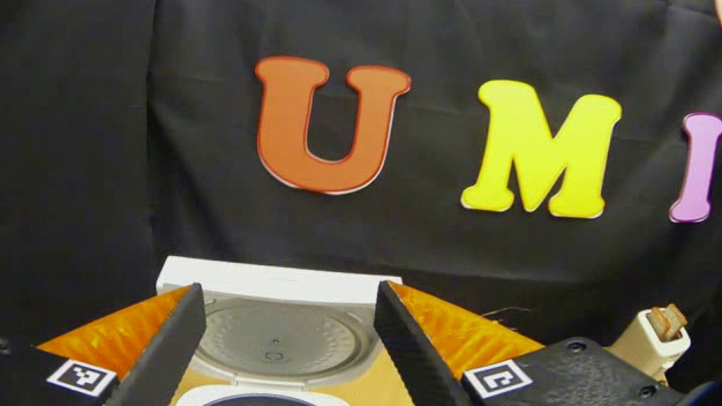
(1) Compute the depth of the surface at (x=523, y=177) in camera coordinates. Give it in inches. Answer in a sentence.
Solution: From the viewpoint of this photo, the surface at (x=523, y=177) is 26.7 in away.
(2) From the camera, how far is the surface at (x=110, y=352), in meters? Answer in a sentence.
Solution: The estimated depth of the surface at (x=110, y=352) from the camera is 0.086 m.
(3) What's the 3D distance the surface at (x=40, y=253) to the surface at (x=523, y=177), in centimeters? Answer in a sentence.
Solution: As the crow flies, the surface at (x=40, y=253) to the surface at (x=523, y=177) is 92.8 cm.
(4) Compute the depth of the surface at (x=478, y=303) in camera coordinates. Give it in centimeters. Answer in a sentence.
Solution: The camera sees the surface at (x=478, y=303) at a depth of 74.9 cm.
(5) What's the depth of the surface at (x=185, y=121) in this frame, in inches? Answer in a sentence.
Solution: The surface at (x=185, y=121) appears at a camera distance of 26.7 in.
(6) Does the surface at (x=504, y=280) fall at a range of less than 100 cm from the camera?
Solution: Yes
